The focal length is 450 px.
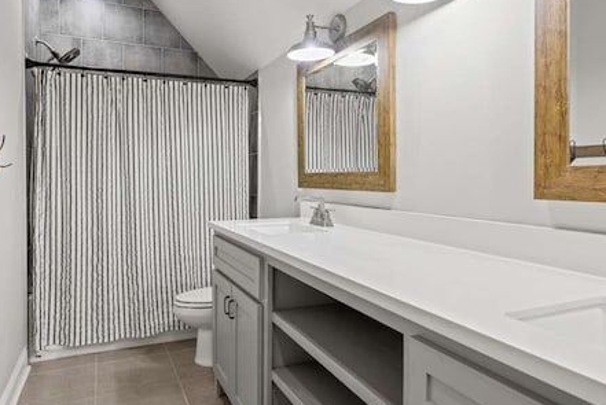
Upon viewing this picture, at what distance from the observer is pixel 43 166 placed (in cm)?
269

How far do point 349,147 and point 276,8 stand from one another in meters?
0.95

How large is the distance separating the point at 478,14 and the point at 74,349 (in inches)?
116

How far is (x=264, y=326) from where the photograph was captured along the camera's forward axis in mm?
1687

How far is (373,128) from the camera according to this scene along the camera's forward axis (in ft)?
6.51

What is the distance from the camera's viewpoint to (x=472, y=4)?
4.86ft

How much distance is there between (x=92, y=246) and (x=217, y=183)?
904 mm

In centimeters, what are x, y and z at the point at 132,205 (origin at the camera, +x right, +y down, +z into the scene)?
(-112, 2, 293)

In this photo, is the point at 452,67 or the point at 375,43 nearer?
the point at 452,67

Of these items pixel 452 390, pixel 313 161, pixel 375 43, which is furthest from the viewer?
pixel 313 161

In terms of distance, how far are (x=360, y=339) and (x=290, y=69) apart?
72.3 inches

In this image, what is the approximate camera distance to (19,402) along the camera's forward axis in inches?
90.3

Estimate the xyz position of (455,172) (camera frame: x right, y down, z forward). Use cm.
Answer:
(53, -11, 159)

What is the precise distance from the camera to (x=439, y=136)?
166 cm

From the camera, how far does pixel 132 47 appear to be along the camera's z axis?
3615mm

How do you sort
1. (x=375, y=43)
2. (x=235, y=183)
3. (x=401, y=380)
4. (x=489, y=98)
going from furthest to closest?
(x=235, y=183) → (x=375, y=43) → (x=489, y=98) → (x=401, y=380)

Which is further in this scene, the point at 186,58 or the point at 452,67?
the point at 186,58

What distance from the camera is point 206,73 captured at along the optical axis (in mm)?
3896

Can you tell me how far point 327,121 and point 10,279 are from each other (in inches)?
71.5

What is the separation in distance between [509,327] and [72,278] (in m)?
2.73

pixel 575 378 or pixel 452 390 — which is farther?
pixel 452 390

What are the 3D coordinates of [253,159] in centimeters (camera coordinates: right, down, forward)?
(-38, -33, 338)

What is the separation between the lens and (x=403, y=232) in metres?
1.83
